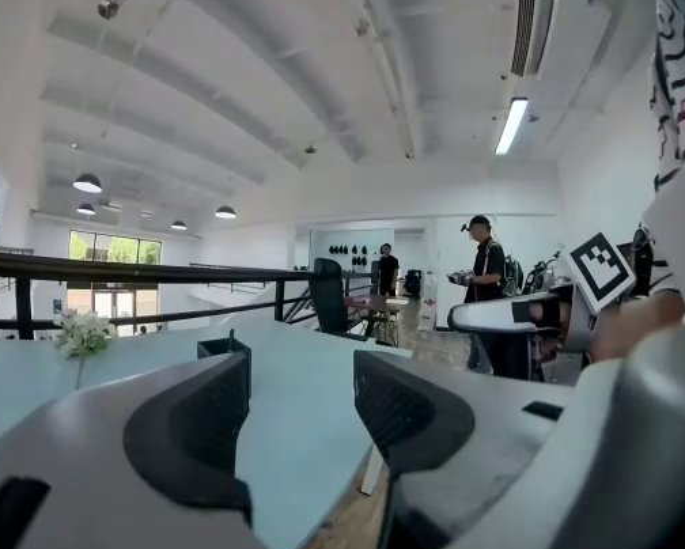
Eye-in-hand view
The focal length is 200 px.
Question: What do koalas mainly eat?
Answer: Koalas mainly eat eucalyptus leaves.

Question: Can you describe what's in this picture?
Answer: A gripper's two jaws reach over a pale blue table with white flowers and a small dark container on it, while people stand in a bright, white-walled room beyond a dark railing.

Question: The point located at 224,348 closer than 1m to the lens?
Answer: yes

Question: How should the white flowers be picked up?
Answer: Gently by the stem, without crushing the petals

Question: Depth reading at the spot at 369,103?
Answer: 2.85m

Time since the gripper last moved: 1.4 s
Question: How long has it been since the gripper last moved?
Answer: It has been 1.4 seconds since the gripper last moved.

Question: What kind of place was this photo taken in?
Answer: A large indoor room with white walls

